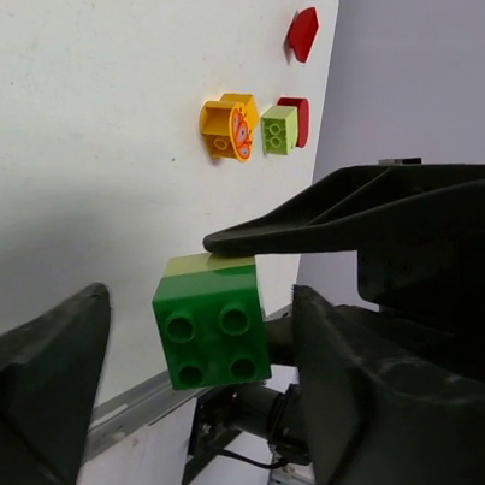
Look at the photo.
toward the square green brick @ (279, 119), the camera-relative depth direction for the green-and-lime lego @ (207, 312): farther
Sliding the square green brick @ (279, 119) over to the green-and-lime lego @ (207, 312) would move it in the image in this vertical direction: down.
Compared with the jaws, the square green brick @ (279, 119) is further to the right in the image.
